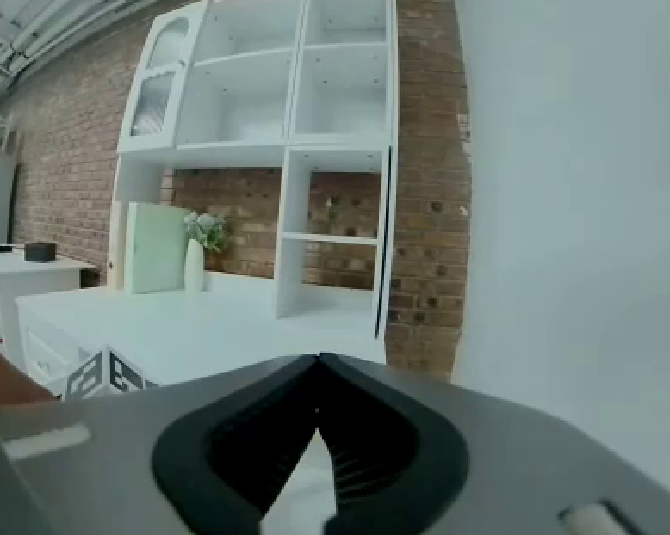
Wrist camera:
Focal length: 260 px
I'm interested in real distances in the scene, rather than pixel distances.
distance from pixel (536, 186) to pixel (257, 253)	0.957 m.
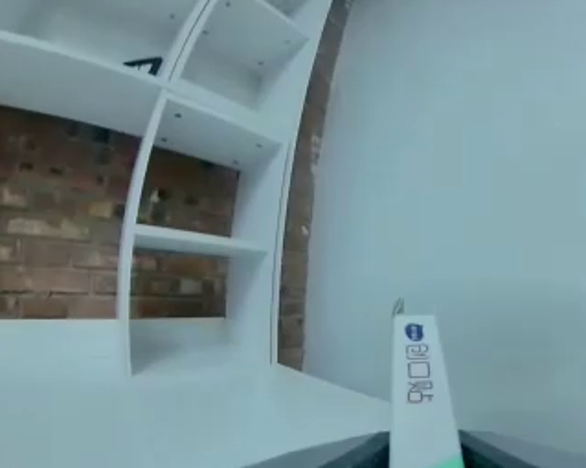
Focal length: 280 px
distance from pixel (557, 145) to pixel (281, 120)	0.672 m.
